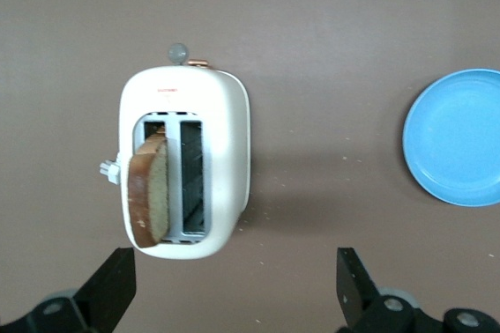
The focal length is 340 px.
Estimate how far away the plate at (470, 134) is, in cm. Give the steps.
Physical span ≈ 19.8 cm
Edge pixels: (470, 70), (470, 205)
Apparent span = 205 - 70 = 135 px
Depth = focal length * physical span / apparent span = 340 * 19.8 / 135 = 49.9 cm
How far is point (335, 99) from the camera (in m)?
0.519
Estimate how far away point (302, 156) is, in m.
0.531
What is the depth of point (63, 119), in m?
0.556
